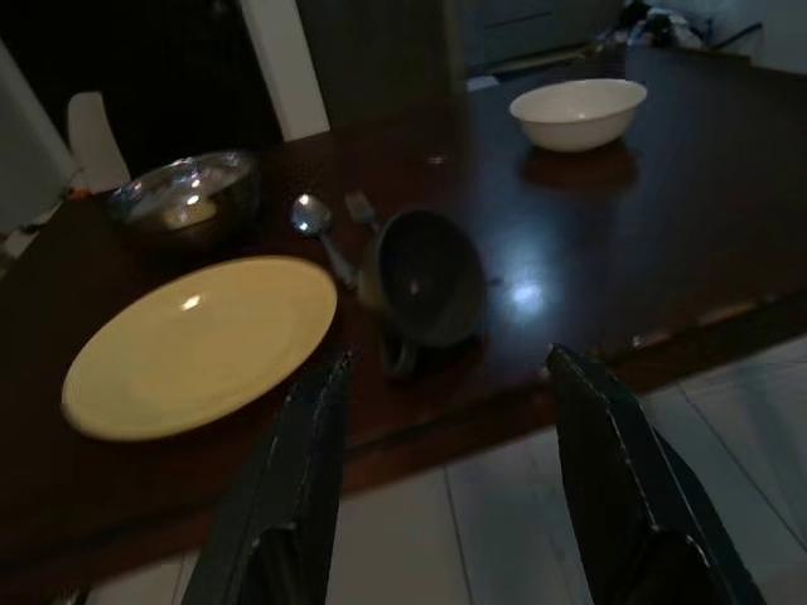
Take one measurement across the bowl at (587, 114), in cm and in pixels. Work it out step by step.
Physical size ≈ 12.1 cm
Edges: (519, 121), (636, 110)
Size in the image = √((636 - 519)² + (121 - 110)²) = 118 px
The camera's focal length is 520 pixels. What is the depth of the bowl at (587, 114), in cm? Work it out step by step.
Depth = focal length × physical size / size in the image = 520 × 12.1 / 118 = 53.3 cm
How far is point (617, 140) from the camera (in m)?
0.558
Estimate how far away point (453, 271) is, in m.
0.346
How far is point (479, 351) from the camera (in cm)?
32.4
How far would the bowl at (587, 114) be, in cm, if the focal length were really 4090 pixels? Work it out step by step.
Depth = focal length × physical size / size in the image = 4090 × 12.1 / 118 = 419.4 cm
